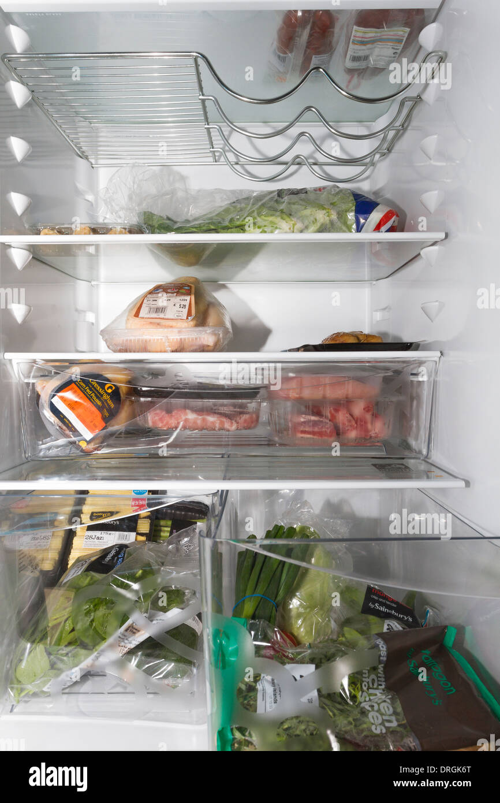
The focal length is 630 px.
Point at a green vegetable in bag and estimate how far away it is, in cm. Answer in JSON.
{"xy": [309, 601], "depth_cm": 63.7}
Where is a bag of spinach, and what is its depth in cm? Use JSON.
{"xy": [116, 620], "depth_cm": 64.4}
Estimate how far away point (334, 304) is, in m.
0.85
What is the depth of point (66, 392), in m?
0.64
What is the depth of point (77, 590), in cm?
67.0
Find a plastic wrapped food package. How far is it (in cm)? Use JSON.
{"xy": [234, 210], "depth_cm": 69.0}
